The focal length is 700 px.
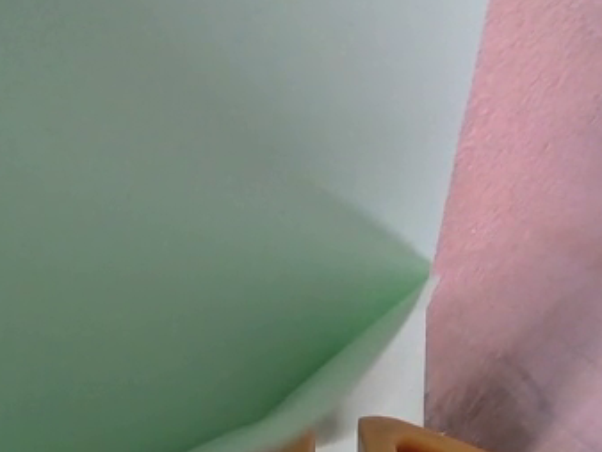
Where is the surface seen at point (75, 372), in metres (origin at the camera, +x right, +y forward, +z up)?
(-0.020, 0.061, -0.013)

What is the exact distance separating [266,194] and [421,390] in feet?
0.212

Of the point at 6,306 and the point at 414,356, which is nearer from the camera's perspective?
the point at 6,306

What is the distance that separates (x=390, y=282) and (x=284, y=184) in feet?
0.106

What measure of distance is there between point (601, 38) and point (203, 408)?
77mm

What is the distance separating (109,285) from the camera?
0.059m

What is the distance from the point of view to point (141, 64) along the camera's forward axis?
0.162ft

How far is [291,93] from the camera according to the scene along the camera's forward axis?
0.062 m

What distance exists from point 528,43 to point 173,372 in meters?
0.058

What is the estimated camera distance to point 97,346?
61 millimetres

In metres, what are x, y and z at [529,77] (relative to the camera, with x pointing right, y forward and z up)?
(0.031, 0.091, 0.020)

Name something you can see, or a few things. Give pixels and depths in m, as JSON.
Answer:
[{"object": "paper", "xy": [116, 93], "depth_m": 0.049}]

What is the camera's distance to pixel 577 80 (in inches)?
4.04

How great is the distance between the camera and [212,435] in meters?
0.083

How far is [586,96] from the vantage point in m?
0.108

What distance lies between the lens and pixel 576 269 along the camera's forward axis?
0.152 meters

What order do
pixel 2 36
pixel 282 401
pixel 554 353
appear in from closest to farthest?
pixel 2 36
pixel 282 401
pixel 554 353

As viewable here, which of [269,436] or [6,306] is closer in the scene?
[6,306]
